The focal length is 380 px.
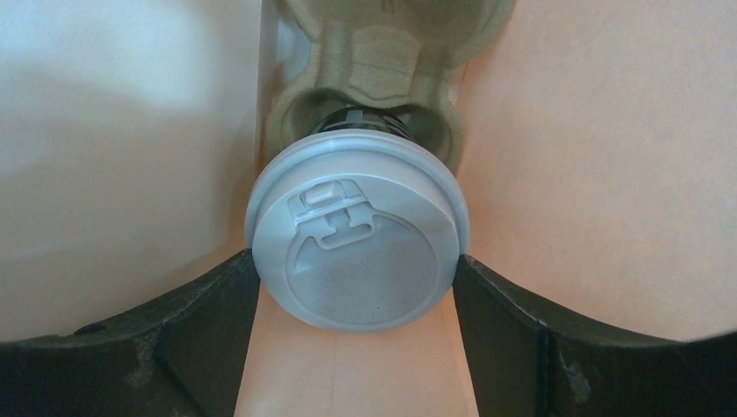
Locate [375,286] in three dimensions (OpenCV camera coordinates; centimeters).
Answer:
(0.5, 2.7, 14.2)

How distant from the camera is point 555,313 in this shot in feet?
0.279

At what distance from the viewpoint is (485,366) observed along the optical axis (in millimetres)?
109

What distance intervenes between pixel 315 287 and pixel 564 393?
0.303 ft

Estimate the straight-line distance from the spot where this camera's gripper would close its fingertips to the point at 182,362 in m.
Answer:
0.078

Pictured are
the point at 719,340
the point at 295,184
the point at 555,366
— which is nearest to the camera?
the point at 719,340

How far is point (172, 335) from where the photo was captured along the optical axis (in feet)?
0.257

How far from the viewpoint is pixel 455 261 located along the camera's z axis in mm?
137

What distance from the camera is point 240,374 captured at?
0.122 m

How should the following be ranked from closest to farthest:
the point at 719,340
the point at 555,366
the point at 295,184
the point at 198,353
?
the point at 719,340, the point at 555,366, the point at 198,353, the point at 295,184

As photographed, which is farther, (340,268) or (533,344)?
(340,268)

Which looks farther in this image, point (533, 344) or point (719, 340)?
point (533, 344)

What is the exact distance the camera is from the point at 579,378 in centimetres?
6.2

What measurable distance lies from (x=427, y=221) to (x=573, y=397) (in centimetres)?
7.1

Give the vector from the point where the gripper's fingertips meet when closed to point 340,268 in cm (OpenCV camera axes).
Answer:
(-0.6, 0.2, -1.1)

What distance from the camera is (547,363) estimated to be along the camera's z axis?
0.072 metres

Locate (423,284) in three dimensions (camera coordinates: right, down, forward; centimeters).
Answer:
(2.2, 2.7, 14.1)

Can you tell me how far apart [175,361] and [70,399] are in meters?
0.025

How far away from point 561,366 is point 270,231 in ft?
0.310

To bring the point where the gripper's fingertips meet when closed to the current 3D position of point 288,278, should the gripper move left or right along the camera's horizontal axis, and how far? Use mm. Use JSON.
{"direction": "left", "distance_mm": 25}

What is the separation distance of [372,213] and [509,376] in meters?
0.063

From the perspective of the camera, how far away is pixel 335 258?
136 mm

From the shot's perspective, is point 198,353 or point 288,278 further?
point 288,278

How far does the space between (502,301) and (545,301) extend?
1.0 cm

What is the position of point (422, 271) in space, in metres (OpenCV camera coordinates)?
(0.022, 0.021, 0.138)

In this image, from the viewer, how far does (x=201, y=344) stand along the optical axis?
0.303ft
